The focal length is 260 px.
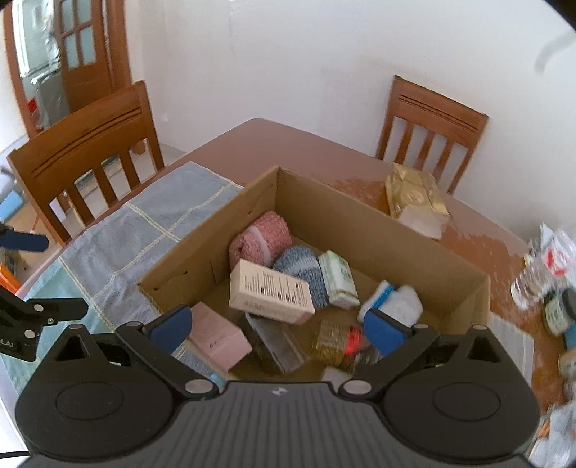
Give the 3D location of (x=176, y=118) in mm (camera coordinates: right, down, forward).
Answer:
(-669, -844, 1523)

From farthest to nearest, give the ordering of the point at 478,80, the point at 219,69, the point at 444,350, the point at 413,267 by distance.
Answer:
the point at 219,69 > the point at 478,80 > the point at 413,267 > the point at 444,350

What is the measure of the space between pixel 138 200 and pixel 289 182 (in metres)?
0.264

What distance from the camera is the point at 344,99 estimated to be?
946 mm

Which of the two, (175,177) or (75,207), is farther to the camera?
(75,207)

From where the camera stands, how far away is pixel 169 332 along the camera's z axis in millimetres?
102

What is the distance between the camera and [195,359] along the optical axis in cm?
25.8

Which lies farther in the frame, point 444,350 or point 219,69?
point 219,69

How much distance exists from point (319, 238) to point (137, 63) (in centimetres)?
187.8

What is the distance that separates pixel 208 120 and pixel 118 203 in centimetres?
120.2

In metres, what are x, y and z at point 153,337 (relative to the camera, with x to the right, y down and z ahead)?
(-0.047, 0.034, 0.089)

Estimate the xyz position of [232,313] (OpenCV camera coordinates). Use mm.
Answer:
(-52, 74, 291)

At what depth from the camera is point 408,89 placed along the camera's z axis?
739 millimetres

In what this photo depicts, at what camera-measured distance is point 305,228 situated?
34.5 cm

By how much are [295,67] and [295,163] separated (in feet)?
2.430

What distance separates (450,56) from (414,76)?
0.170 metres

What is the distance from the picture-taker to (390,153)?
942mm

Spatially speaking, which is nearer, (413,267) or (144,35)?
(413,267)

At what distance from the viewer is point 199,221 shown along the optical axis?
38.2 cm

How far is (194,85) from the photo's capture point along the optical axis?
49.81 inches

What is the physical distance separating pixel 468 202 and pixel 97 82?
7.855 ft

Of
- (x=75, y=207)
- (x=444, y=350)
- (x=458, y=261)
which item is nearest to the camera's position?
(x=444, y=350)

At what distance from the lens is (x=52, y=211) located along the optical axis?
16.89 inches
